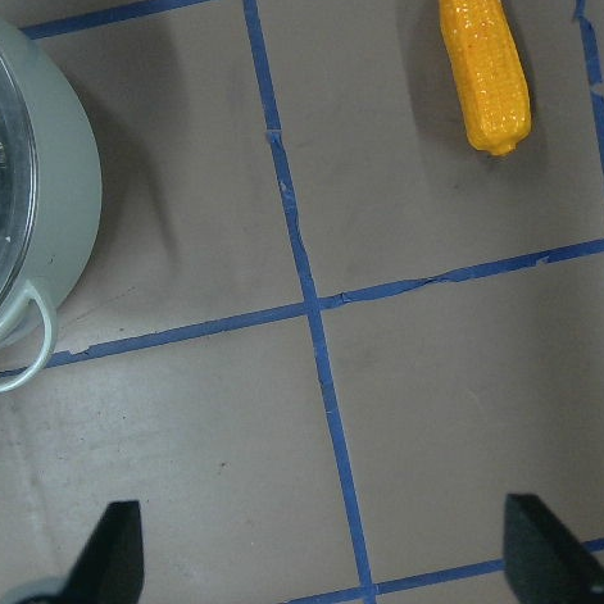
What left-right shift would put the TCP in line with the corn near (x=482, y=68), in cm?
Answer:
12.6 centimetres to the right
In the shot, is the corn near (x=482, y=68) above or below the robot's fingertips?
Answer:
above
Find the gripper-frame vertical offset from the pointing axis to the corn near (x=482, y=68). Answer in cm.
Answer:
18.8 centimetres up
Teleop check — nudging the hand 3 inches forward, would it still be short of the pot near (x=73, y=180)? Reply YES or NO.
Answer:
YES
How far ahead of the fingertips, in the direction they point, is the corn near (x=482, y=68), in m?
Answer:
0.251 metres
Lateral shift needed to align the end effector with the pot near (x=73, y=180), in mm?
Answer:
128 millimetres to the left
